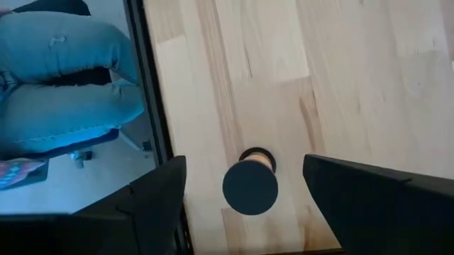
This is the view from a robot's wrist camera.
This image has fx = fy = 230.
Q1. Tell me the sideways offset of the small black-capped sand timer at <250, 185> relative to the end effector.
A1. 0.3in right

Q2. Depth estimate for the small black-capped sand timer at <250, 185>, please.
Options: 25.5in | 47.1in | 7.5in | 13.8in
A2. 7.5in

Q3. In camera terms, does the TCP go up or down to point at the small black-capped sand timer at <250, 185>?
Options: up | down
A3. down

